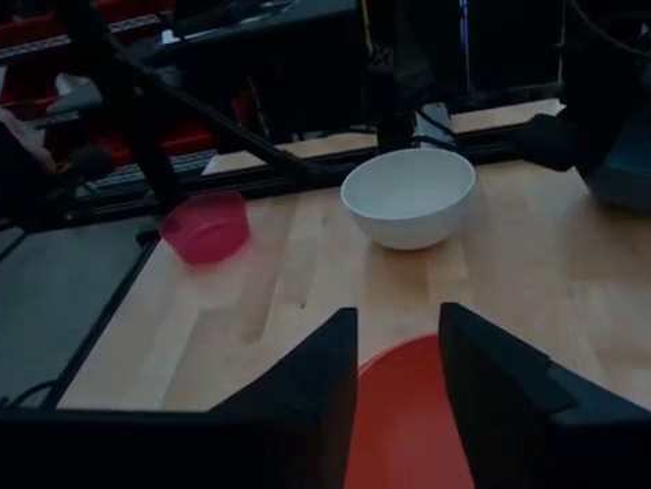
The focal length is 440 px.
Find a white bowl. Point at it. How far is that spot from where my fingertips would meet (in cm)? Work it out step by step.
Where the fingertips would meet: at (395, 324), depth ≈ 10.9 cm
White bowl: at (406, 192), depth ≈ 55.5 cm
Forward = object depth - fingertip depth = 55.5 - 10.9 = 44.6 cm
Right of the fingertips ≈ 5.7 cm
Down from the fingertips ≈ -8.9 cm
Distance = √(forward² + right² + down²) = √(44.6² + 5.7² + (-8.9)²) = 45.8 cm
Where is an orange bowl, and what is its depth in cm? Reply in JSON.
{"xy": [406, 446], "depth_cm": 30.6}
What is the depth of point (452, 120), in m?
0.747
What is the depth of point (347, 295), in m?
0.477
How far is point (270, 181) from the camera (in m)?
0.689
